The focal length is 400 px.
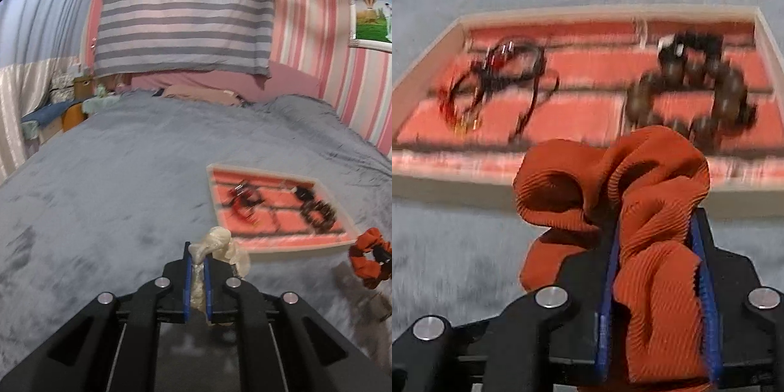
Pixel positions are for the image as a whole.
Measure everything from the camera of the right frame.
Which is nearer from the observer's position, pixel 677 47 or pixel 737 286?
pixel 737 286

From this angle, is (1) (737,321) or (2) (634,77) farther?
(2) (634,77)

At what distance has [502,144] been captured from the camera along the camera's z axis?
305mm

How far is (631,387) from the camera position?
9.1 centimetres

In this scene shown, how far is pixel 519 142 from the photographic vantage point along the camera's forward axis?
30.3 cm

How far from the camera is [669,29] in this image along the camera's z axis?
38.0 cm

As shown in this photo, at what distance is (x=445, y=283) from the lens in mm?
226

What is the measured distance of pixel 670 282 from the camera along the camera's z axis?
89mm

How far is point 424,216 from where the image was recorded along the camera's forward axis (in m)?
0.263

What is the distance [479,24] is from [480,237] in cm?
27.9

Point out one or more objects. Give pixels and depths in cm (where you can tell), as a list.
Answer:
- dark wooden bead bracelet (691, 94)
- orange scrunchie (645, 204): 11.3 cm
- red-and-black cord bracelet (499, 81)
- shallow tray (582, 106): 32.4 cm

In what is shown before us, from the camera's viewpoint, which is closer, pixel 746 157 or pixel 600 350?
pixel 600 350

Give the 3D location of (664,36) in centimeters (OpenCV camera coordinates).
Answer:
(7.7, -16.4, 38.5)

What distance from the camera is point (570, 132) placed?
30.4cm

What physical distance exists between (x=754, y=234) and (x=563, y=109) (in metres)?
0.182

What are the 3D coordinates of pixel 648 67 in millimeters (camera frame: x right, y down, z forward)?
(55, -118, 352)

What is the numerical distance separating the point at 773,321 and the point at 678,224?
41 millimetres

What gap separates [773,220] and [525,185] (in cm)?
15.9
